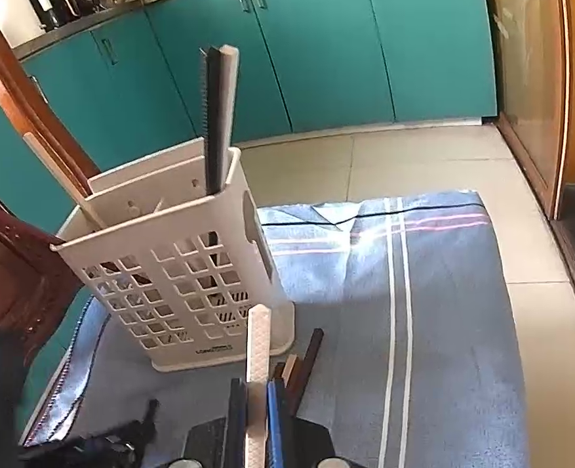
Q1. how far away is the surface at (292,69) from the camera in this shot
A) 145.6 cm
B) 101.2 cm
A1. A

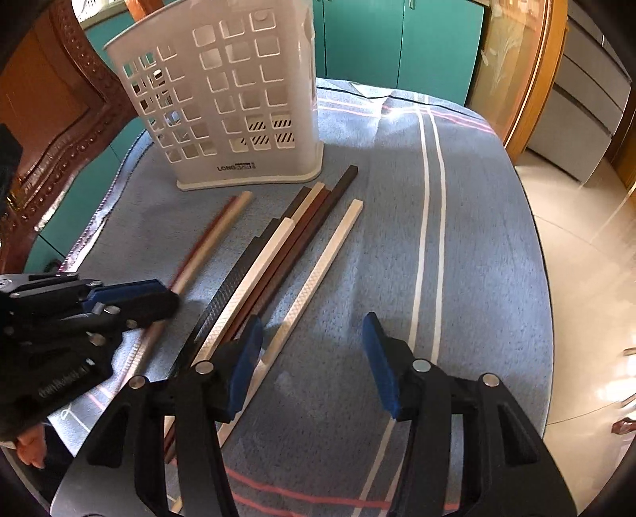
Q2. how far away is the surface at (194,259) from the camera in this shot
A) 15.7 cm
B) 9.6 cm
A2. A

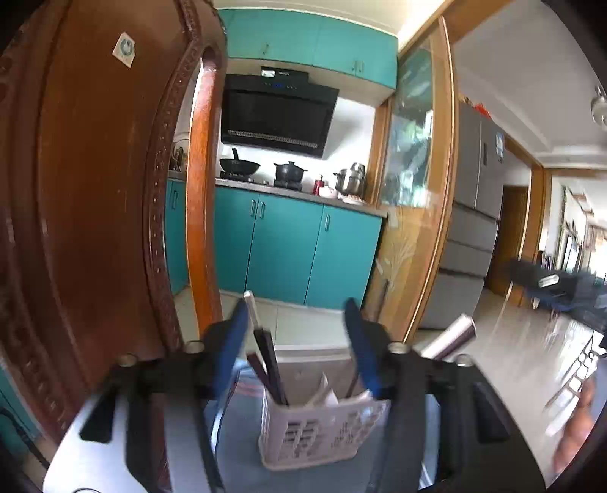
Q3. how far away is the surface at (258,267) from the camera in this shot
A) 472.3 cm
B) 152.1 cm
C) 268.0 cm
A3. B

